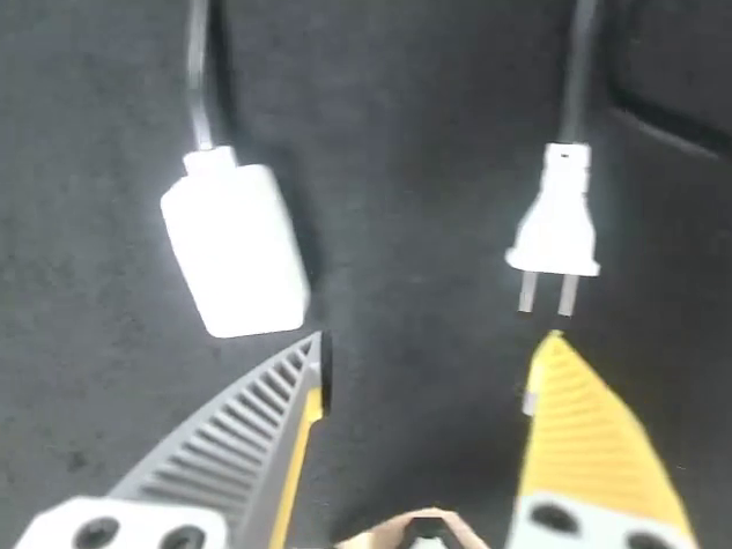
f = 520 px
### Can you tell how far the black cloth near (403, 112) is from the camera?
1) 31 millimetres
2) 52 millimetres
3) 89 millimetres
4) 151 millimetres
4

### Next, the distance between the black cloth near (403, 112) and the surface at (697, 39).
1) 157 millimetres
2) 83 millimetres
2

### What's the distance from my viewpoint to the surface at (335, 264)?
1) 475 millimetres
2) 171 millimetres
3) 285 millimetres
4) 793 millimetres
2

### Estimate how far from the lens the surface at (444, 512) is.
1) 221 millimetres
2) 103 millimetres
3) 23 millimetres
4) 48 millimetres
1

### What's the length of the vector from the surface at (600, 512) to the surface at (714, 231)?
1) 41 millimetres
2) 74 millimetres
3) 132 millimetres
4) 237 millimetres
3

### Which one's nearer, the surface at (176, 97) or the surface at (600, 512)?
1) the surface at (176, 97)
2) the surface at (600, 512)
2

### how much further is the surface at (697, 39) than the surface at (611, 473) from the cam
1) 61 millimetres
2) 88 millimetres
1

